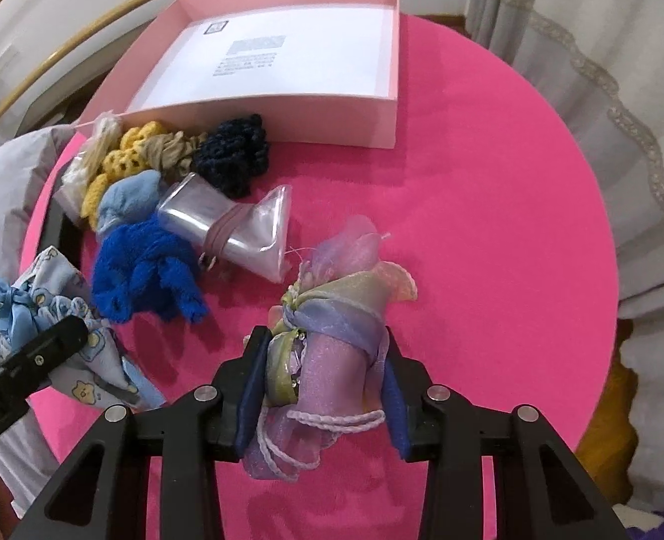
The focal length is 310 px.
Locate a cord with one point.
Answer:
[337,422]

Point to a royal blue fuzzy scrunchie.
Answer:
[143, 270]

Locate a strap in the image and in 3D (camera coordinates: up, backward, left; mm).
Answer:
(228,226), at (24, -161, 57)

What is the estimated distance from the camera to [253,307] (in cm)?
17.2

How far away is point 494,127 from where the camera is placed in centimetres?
19.2

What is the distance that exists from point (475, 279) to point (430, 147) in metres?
0.094

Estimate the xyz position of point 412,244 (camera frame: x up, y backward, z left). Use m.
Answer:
(0.015, -0.174, -0.046)

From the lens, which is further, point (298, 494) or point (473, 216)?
point (473, 216)

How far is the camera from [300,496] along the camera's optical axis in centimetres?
13.8

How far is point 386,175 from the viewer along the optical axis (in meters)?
0.188

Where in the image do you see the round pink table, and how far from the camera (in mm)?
(472, 236), 171 mm

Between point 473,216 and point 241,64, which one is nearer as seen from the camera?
point 473,216

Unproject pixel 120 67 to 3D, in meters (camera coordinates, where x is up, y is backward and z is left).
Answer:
(0.217, -0.218, 0.226)

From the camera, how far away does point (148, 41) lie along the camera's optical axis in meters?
0.240

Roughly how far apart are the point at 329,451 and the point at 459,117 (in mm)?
238

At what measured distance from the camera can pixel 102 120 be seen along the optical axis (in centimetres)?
17.5

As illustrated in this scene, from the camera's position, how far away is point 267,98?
0.528 feet

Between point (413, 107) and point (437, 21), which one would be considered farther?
point (437, 21)

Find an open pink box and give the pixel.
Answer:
(273, 121)

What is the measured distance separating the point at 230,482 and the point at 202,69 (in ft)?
1.164

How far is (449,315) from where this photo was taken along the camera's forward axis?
6.32 inches

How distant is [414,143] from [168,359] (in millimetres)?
215
